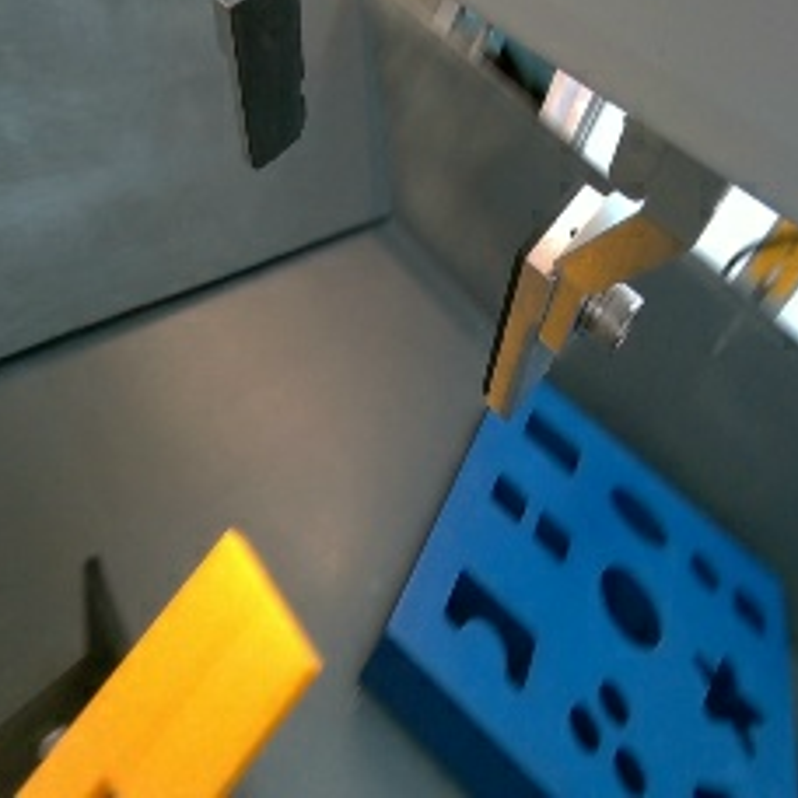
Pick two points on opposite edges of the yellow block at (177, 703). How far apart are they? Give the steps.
Real size ≈ 5.6 cm
Endpoints: (126, 662), (249, 761)
Size in pixels = √((249 - 126)² + (761 - 662)²) = 158 px
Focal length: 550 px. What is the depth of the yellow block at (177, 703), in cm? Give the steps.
Distance from the camera = focal length × real size / size in pixels = 550 × 5.6 / 158 = 19.5 cm
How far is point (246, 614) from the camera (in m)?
0.20
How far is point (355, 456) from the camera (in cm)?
40.7
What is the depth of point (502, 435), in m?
0.39
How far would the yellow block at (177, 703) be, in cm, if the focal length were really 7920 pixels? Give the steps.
Distance from the camera = focal length × real size / size in pixels = 7920 × 5.6 / 158 = 280.7 cm
